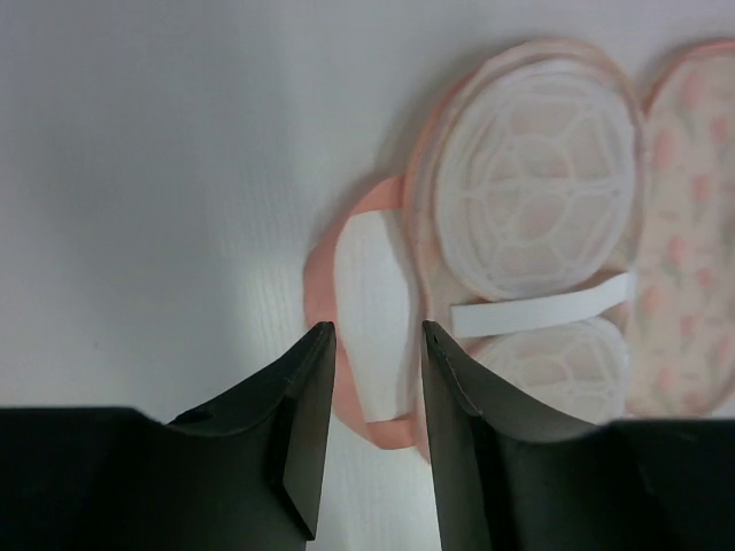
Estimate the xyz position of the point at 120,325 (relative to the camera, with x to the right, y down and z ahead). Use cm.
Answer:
(-13.8, 2.7, 24.3)

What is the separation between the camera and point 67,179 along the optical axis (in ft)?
0.71

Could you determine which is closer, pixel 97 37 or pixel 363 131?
pixel 97 37

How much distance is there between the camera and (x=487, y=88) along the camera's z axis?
26.7 cm

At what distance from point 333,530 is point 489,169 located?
27.6 centimetres

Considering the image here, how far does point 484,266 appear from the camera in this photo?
0.29 m

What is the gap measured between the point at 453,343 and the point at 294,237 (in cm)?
16.1

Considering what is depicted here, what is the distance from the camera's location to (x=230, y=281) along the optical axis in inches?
10.05

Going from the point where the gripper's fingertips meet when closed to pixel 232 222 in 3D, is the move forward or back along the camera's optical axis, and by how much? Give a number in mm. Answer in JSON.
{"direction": "forward", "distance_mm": 98}

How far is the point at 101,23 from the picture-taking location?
0.674 feet

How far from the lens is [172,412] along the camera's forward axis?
265 millimetres

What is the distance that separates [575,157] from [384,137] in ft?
0.41

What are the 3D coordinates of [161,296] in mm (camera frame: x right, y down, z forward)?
(-117, 11, 246)

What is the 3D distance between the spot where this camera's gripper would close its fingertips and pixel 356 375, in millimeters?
154

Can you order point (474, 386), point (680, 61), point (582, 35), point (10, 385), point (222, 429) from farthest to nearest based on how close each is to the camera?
1. point (680, 61)
2. point (582, 35)
3. point (10, 385)
4. point (474, 386)
5. point (222, 429)

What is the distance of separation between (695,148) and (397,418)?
30.2 cm

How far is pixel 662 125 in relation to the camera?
1.054 ft

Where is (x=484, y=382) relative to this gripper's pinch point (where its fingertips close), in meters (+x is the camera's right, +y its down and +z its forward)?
(0.022, 0.003, -0.056)

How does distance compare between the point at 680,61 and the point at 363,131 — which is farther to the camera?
the point at 680,61

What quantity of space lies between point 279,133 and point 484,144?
0.12 metres

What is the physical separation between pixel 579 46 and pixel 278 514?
1.004 ft

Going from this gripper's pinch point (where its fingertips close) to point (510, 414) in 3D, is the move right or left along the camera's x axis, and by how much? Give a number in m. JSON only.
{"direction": "right", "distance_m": 0.022}

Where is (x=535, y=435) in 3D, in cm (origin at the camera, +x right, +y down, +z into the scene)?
(1.5, 1.5, 4.1)

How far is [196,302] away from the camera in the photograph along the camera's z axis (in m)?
0.25

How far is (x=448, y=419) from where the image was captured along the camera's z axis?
8.9 centimetres

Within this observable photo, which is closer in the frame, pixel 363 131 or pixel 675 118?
pixel 363 131

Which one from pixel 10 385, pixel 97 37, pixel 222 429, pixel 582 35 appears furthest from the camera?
pixel 582 35
